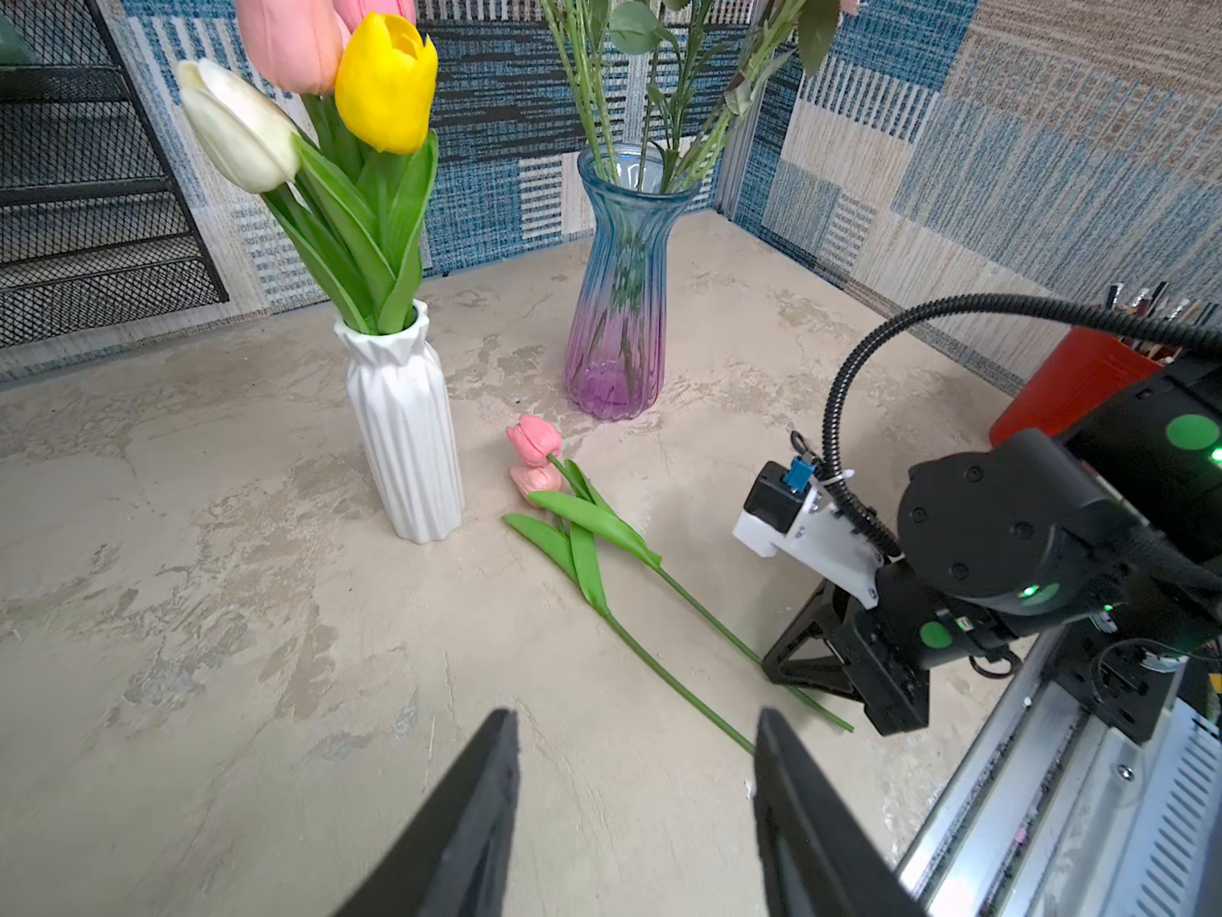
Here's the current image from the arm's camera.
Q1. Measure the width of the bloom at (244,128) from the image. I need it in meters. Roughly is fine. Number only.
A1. 0.03

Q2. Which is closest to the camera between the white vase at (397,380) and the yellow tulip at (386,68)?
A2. yellow tulip

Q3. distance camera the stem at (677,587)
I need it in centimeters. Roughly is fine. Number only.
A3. 41

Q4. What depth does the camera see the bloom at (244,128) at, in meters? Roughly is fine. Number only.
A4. 0.19

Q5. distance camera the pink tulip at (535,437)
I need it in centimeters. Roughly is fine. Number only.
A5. 42

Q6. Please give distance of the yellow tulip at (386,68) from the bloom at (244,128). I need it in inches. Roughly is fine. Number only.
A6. 2

